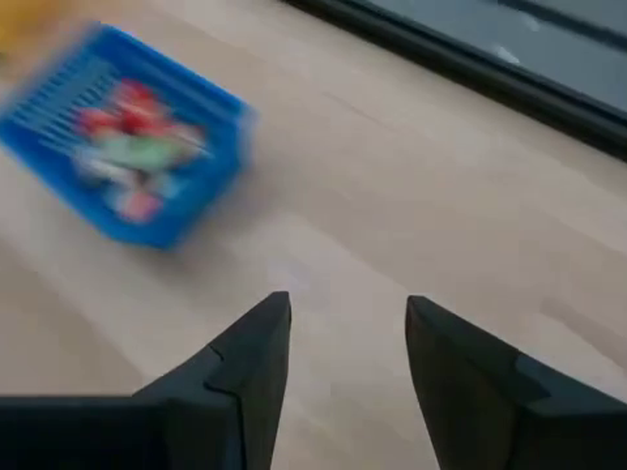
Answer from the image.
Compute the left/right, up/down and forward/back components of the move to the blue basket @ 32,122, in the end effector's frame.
Left: 21.1 cm, up: 2.7 cm and forward: 21.4 cm.

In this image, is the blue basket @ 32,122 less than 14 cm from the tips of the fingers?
No.

